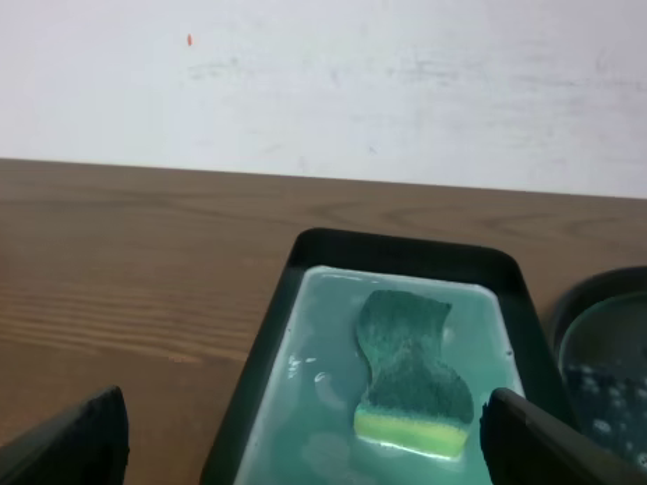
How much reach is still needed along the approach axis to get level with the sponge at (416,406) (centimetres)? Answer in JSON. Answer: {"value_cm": 12.2}
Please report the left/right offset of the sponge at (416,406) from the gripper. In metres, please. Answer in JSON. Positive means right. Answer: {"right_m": 0.063}
